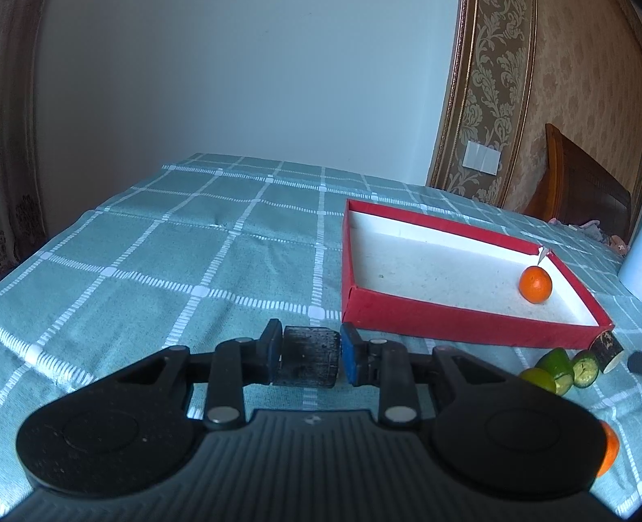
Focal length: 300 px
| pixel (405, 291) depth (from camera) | 26 centimetres |
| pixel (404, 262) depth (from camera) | 31 centimetres |
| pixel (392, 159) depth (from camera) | 89 centimetres |
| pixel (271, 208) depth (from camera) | 39 centimetres |
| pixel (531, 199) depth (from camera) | 109 centimetres |
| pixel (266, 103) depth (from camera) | 73 centimetres |
